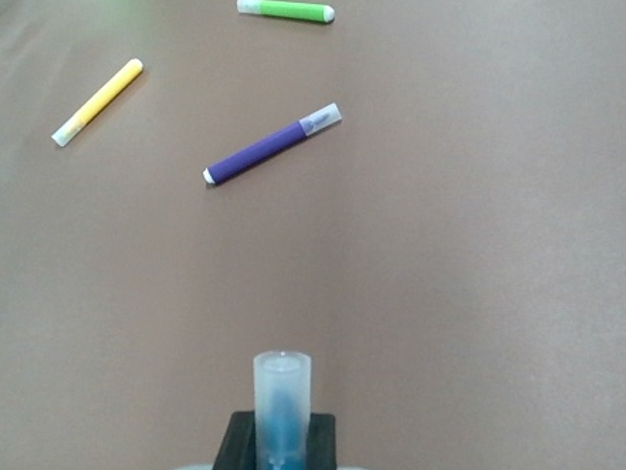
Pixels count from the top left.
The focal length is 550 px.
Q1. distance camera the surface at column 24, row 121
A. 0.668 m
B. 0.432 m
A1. A

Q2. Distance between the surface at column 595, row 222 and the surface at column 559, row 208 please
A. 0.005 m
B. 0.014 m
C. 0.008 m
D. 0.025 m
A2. D

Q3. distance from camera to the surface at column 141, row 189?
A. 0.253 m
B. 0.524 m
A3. B

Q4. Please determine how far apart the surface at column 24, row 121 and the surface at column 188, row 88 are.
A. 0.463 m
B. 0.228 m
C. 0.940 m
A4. B

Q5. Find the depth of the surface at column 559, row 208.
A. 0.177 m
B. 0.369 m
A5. B

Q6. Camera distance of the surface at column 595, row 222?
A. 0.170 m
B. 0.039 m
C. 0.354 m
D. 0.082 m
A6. C

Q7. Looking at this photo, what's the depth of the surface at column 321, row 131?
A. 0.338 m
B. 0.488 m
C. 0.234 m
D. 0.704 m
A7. B

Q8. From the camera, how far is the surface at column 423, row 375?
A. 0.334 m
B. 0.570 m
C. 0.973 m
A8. A

